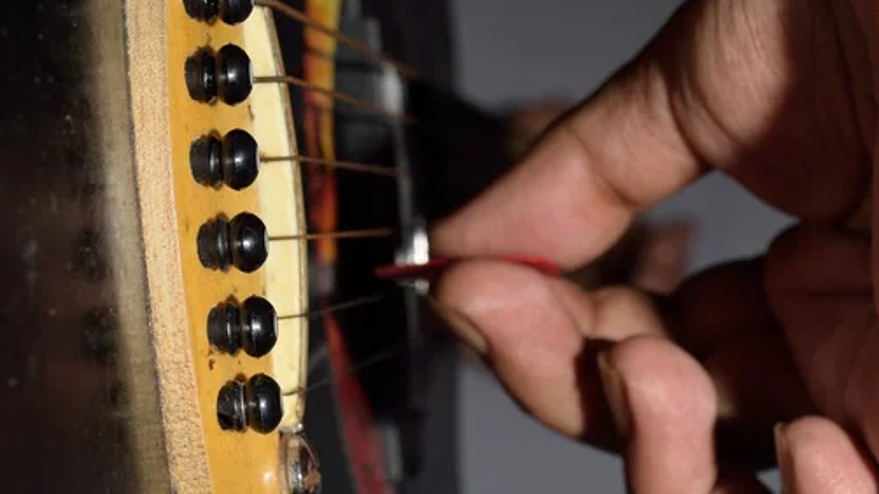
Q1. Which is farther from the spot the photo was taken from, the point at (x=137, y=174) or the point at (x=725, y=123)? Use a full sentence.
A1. Between the point at (x=137, y=174) and the point at (x=725, y=123), the one lying at greater depth is the point at (x=725, y=123).

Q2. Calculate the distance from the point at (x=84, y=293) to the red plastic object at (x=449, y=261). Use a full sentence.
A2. The Euclidean distance from the point at (x=84, y=293) to the red plastic object at (x=449, y=261) measures 0.098 m.

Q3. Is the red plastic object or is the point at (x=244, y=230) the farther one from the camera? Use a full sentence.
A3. When the red plastic object and the point at (x=244, y=230) are compared by camera distance, the farther is the red plastic object.

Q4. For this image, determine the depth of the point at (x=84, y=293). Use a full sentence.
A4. Measured from the camera, the point at (x=84, y=293) is 0.200 m away.

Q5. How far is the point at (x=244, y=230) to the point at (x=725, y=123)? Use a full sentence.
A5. The distance of the point at (x=244, y=230) from the point at (x=725, y=123) is about 0.093 m.

